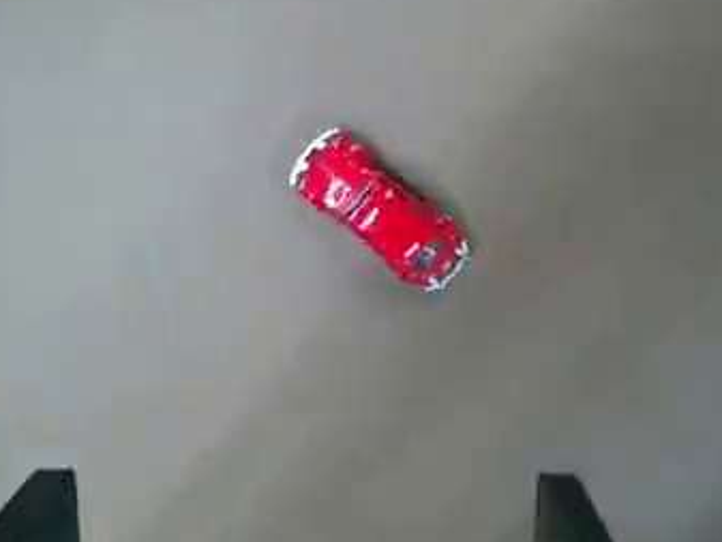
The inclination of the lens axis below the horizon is 77°.
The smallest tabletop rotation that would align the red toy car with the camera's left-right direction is 38°.
